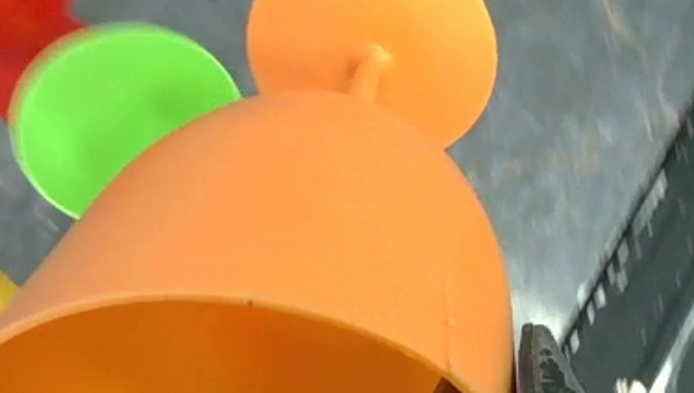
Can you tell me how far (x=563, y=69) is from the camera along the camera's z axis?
1.724 ft

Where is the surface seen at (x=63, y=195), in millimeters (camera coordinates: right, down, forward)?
(-108, 0, 347)

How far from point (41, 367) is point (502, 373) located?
0.079 metres

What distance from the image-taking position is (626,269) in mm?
489

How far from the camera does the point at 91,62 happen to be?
0.358 m

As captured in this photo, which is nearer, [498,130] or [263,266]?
[263,266]

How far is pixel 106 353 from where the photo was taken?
15.8 centimetres

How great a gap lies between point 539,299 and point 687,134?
0.157 metres

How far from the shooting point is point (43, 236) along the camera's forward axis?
1.622ft

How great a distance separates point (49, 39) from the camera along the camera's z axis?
402 mm

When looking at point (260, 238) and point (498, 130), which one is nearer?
point (260, 238)

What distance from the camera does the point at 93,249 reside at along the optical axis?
4.50 inches

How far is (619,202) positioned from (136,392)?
40.4 centimetres

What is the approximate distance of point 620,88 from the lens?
1.714 feet

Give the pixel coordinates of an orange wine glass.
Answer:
(285, 232)

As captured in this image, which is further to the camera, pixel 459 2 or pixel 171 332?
pixel 459 2

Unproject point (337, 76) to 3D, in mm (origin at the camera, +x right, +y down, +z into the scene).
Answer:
(-2, -34, 240)

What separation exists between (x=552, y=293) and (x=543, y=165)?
0.275 ft
